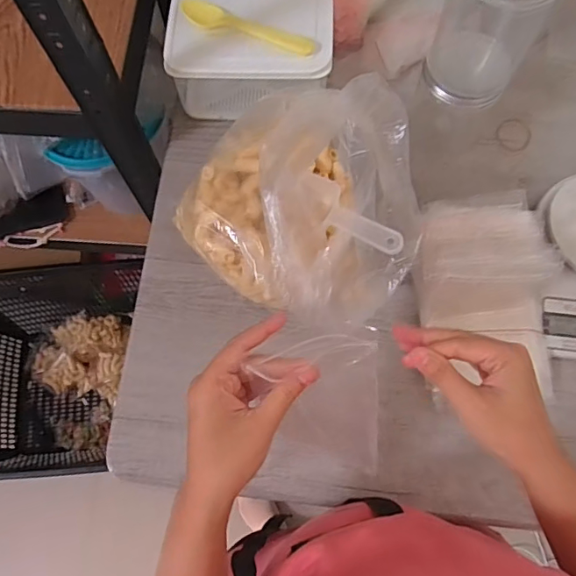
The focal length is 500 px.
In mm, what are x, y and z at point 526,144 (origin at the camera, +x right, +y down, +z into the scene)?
(298, -178, 644)

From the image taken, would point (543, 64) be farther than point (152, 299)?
Yes

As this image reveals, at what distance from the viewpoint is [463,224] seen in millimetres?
516

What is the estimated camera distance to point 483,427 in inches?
13.10

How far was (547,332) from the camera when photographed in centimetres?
54.1

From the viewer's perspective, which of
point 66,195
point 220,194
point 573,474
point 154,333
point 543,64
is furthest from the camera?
point 66,195

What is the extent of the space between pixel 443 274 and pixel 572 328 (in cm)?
17.6

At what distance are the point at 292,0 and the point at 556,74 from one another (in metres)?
0.352

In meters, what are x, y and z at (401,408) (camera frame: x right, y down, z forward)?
(0.121, 0.131, 0.534)

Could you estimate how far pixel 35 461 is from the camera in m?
1.303

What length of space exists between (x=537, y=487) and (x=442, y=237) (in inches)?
10.16

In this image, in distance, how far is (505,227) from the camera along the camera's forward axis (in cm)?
50.8

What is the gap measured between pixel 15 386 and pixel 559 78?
4.549 feet

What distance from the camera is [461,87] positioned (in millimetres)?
542

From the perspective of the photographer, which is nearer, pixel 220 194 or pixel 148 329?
pixel 220 194

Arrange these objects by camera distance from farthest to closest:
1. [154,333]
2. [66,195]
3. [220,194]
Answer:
[66,195]
[154,333]
[220,194]

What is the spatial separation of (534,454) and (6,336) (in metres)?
1.361

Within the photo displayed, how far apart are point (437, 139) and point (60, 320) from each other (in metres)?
1.077

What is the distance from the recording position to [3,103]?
1.866 feet

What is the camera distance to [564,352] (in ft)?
1.769

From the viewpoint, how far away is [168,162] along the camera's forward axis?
2.141ft

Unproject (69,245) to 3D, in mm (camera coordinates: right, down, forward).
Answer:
(-426, -81, 964)

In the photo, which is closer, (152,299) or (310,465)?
(310,465)
